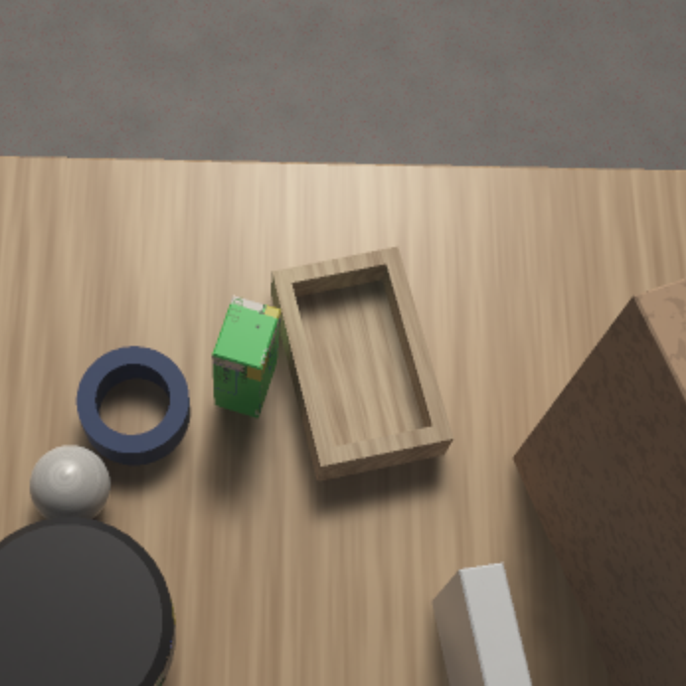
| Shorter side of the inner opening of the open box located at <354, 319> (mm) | 43 |
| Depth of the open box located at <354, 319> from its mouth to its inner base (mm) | 17 |
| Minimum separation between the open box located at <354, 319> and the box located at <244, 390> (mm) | 5 |
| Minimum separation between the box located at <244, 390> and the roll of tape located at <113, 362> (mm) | 11 |
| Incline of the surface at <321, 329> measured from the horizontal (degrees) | 0 |
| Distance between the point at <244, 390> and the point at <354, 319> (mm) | 70 |
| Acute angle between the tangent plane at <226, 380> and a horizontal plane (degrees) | 90 |
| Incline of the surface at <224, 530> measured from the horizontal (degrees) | 0 |
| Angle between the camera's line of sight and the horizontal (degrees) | 68 |
